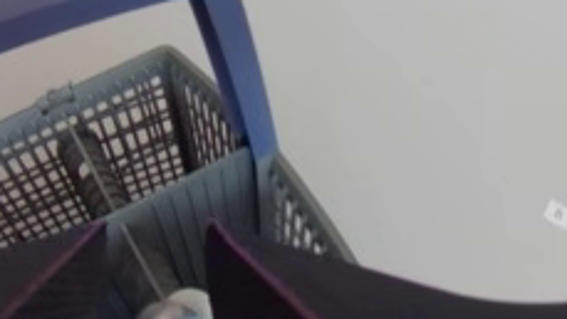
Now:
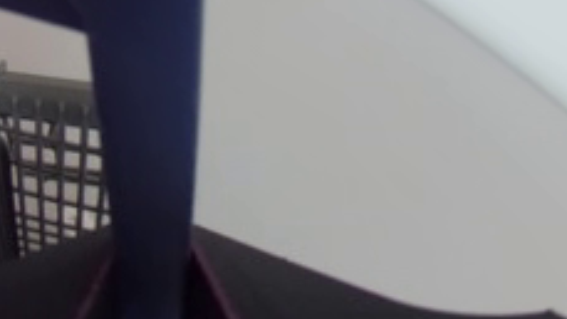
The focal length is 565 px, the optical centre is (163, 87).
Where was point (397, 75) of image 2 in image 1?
out of view
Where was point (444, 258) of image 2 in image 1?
[492, 124]
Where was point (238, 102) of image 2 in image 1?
[305, 44]
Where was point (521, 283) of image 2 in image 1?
[563, 131]
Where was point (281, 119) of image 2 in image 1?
[341, 49]
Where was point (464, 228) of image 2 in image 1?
[506, 98]
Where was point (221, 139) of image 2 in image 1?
[297, 75]
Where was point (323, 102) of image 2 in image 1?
[372, 27]
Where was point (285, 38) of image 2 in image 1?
out of view
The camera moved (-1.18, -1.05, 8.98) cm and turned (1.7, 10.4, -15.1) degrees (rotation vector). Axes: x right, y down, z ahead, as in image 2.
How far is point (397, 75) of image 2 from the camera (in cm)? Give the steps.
Same point in image 1: out of view, so can't triangulate
Estimated depth ≈ 38.5 cm
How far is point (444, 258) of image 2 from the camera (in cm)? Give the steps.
Same point in image 1: (492, 124)
Lens distortion: too large to triangulate
Estimated depth ≈ 27.0 cm
